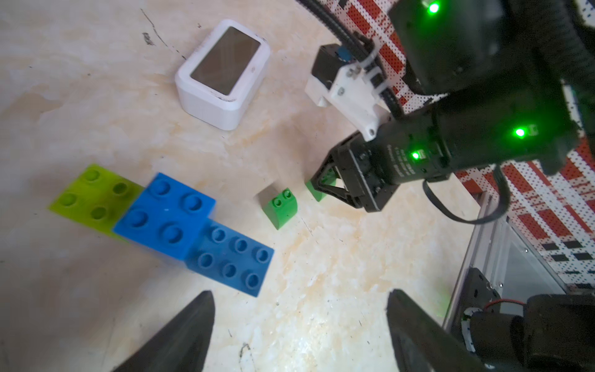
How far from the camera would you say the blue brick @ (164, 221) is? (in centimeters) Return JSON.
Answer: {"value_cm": 9.8}
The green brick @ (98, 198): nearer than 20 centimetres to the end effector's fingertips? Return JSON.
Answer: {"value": true}
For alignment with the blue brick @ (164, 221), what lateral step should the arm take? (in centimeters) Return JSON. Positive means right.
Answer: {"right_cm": -6.4}
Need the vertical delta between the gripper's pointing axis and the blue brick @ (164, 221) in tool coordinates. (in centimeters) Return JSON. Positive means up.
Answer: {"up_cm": 2.9}
